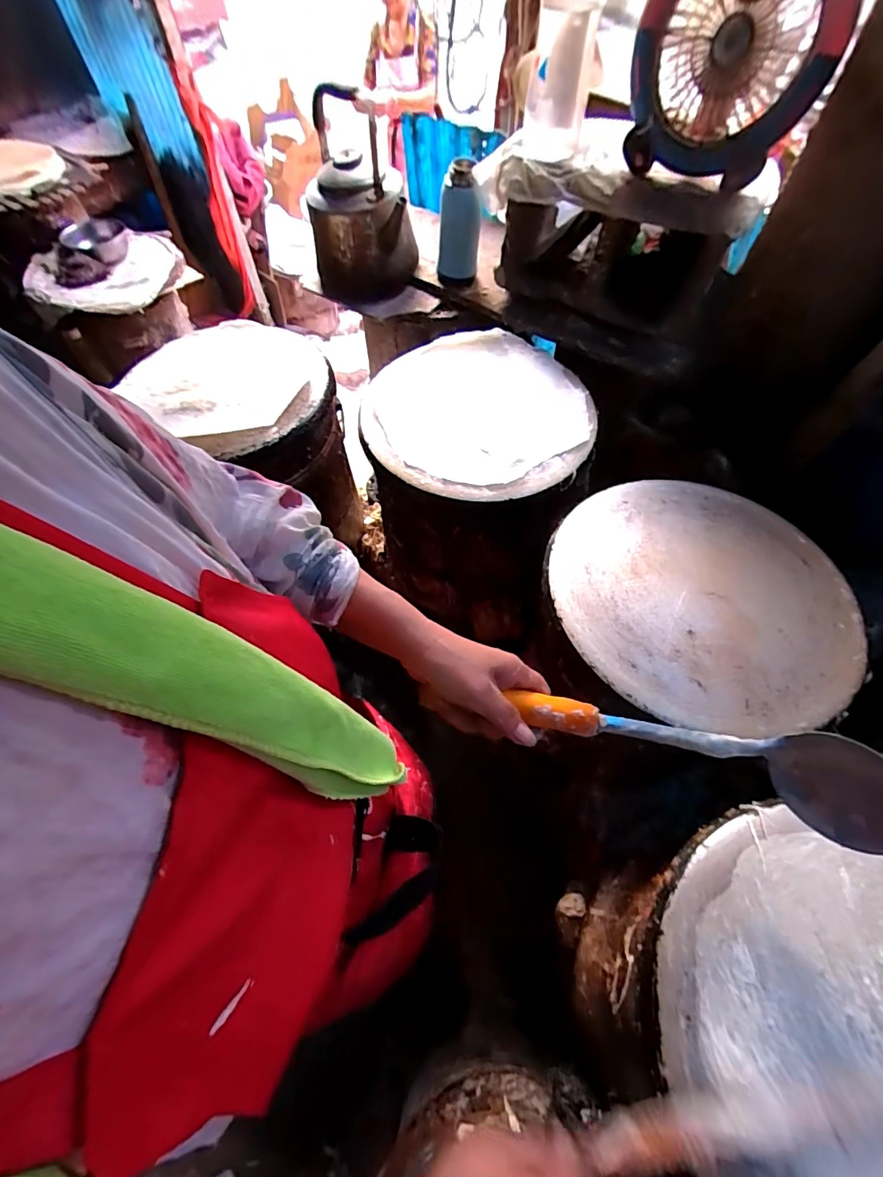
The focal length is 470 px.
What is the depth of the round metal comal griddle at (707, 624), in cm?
58.1
